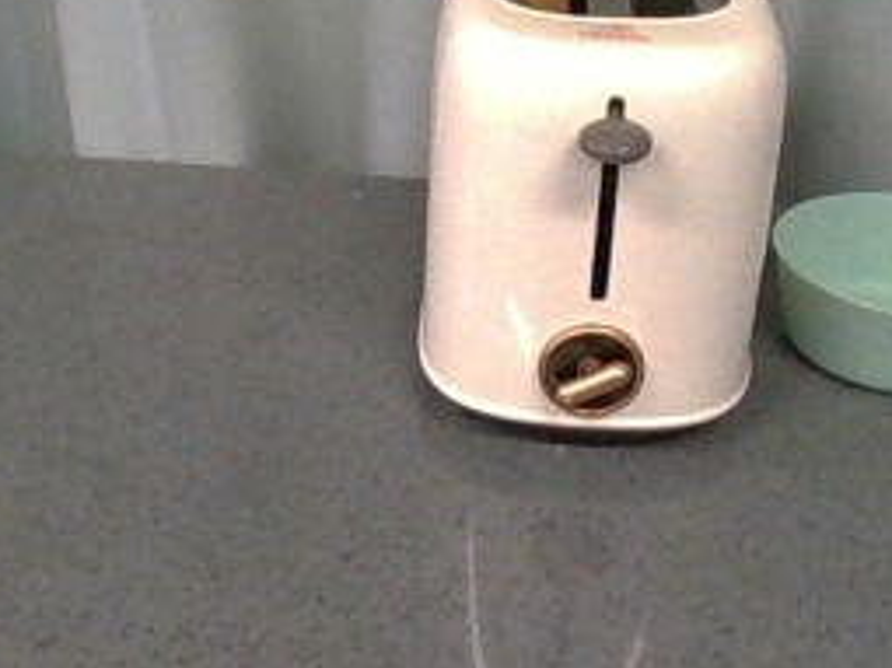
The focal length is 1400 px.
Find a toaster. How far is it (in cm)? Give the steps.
Location: (603, 131)
Edges: (432, 157), (775, 176)
Apparent span = sqrt((775 - 432)**2 + (176 - 157)**2) = 344 px
Real span ~ 12.4 cm
Distance = focal length * real span / apparent span = 1400 * 12.4 / 344 = 50.5 cm
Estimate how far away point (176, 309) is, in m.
0.657
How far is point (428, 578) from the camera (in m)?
0.489
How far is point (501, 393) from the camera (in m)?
0.541
